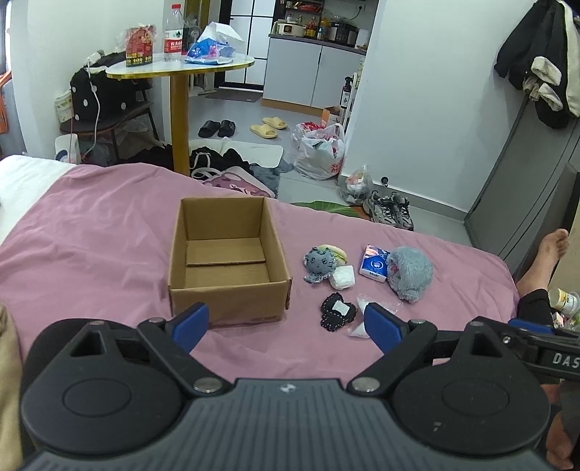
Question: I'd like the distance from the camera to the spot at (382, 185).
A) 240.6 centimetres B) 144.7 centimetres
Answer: B) 144.7 centimetres

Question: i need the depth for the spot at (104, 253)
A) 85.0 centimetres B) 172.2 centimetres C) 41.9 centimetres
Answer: C) 41.9 centimetres

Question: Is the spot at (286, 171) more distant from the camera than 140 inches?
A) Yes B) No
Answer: B) No

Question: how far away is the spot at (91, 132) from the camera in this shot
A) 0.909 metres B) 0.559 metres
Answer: A) 0.909 metres

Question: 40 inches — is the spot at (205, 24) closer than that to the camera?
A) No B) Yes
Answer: A) No

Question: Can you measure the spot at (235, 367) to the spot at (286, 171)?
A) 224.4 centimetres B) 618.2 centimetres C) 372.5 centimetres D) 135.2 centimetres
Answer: D) 135.2 centimetres

